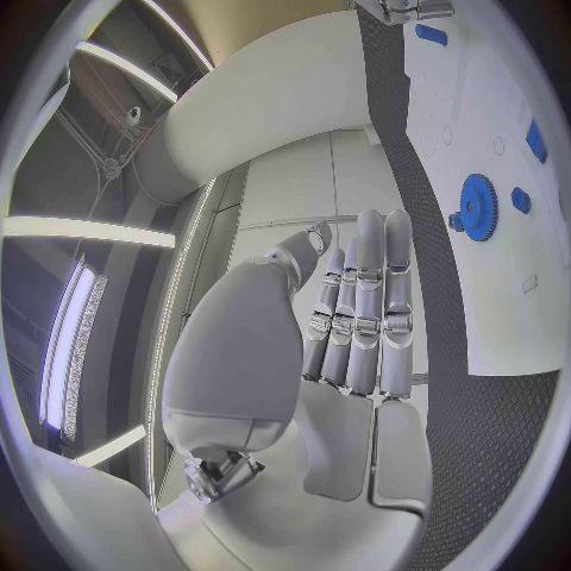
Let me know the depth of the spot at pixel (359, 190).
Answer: Around 1086 mm
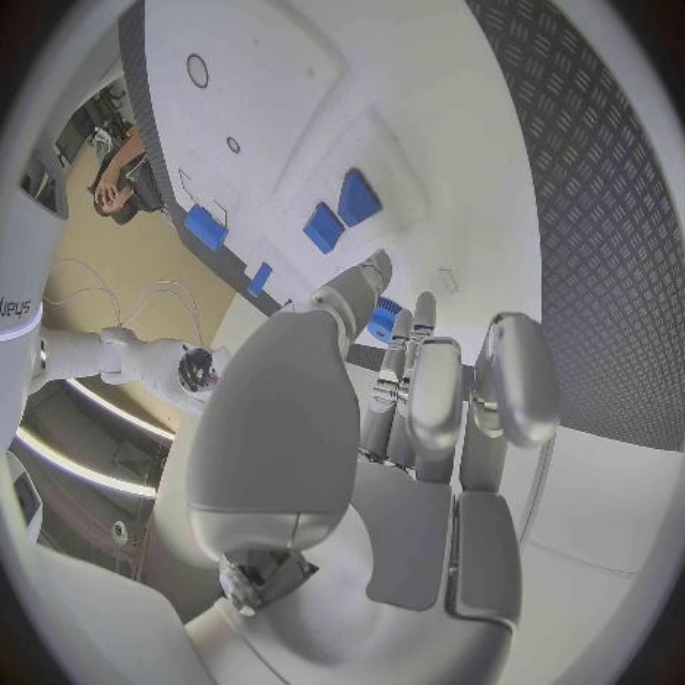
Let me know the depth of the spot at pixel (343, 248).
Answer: Around 148 mm
